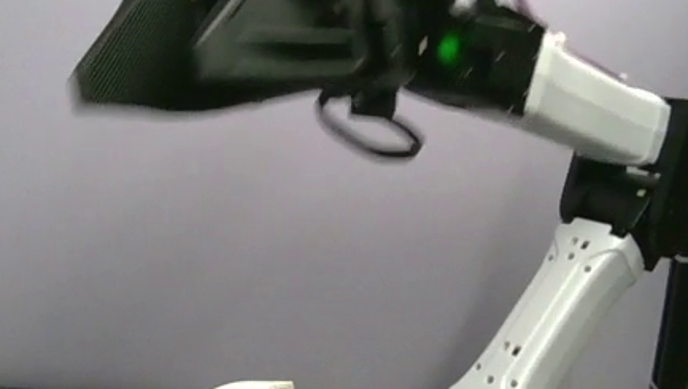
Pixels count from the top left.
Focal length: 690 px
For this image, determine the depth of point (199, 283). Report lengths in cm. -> 83.9 cm
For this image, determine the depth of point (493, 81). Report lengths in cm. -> 37.9 cm
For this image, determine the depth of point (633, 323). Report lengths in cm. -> 79.6 cm
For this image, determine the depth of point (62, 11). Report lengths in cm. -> 79.4 cm
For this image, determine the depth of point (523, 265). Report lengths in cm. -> 79.8 cm
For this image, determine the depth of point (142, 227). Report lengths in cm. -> 83.5 cm
